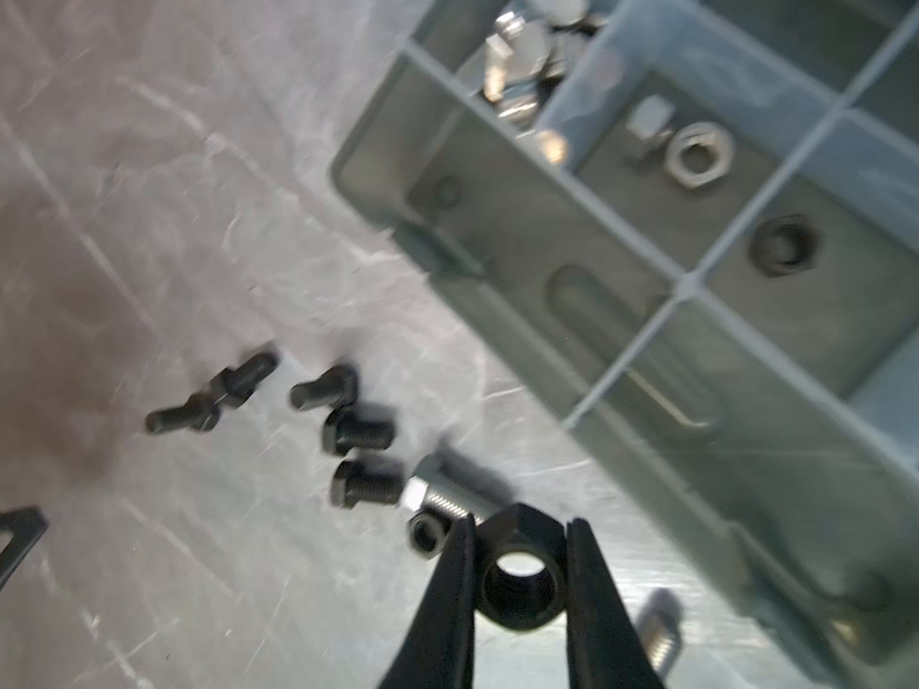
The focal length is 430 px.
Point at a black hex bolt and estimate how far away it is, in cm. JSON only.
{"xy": [348, 432], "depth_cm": 22.6}
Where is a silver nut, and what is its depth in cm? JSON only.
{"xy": [706, 136], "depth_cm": 17.4}
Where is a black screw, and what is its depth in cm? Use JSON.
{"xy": [336, 388], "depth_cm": 23.2}
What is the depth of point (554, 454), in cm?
20.4
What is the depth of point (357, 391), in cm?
24.1
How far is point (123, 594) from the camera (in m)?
0.305
